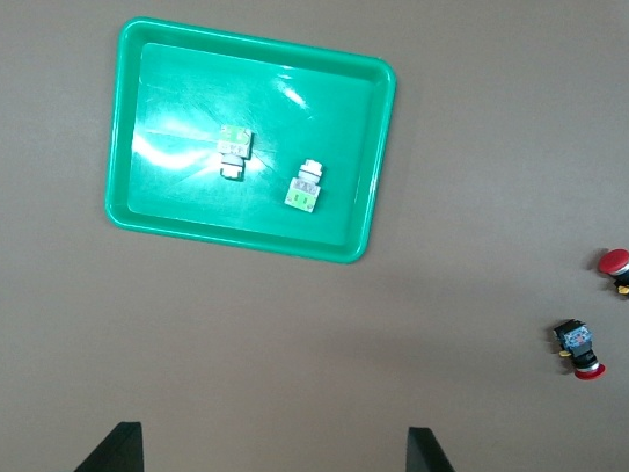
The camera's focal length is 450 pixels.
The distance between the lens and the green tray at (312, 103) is 57cm.
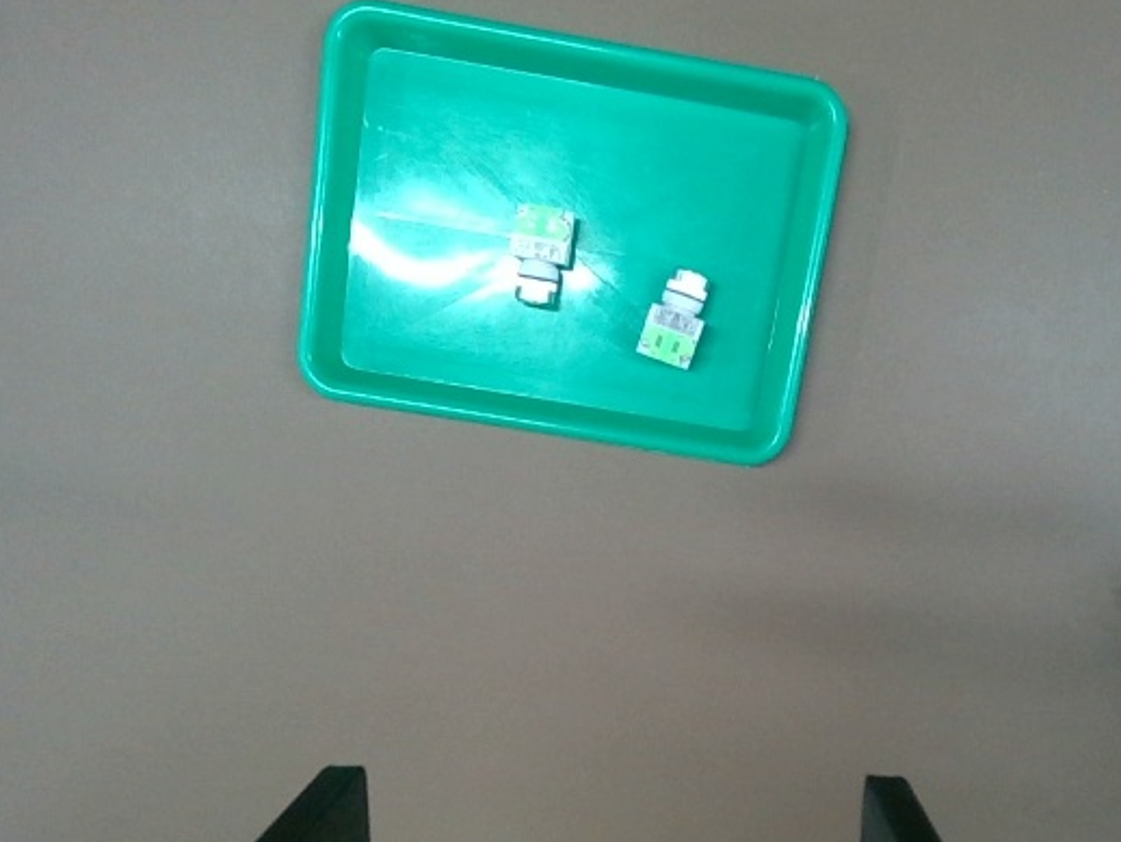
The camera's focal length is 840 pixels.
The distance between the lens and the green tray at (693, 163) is 56cm.
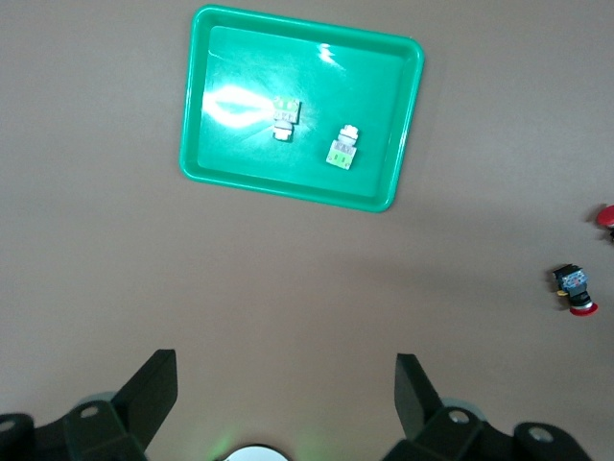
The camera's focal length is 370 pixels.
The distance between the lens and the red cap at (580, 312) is 60cm.
